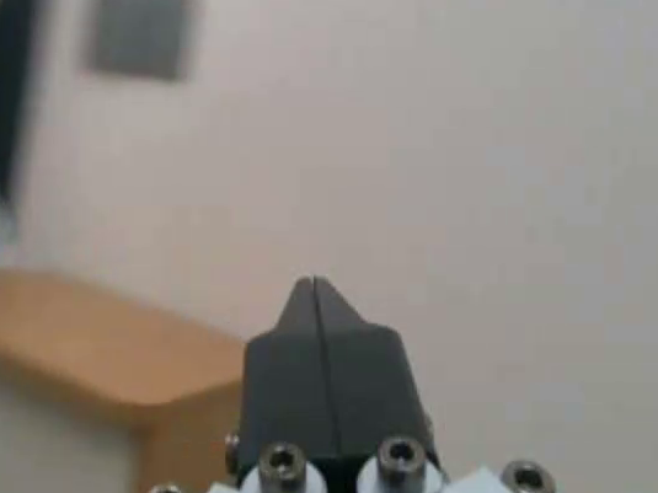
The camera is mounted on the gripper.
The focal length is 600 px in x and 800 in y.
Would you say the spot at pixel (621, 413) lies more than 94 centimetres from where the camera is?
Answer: no
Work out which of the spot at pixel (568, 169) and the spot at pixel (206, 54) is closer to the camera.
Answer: the spot at pixel (568, 169)
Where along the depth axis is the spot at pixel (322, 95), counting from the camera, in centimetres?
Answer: 75.1 centimetres
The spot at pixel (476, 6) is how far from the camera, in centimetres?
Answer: 70.1 centimetres
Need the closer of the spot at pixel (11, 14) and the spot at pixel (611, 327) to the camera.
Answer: the spot at pixel (611, 327)
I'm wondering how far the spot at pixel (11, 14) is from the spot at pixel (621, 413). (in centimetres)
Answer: 86.7 centimetres
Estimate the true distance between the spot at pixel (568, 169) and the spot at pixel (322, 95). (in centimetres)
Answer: 28.8 centimetres
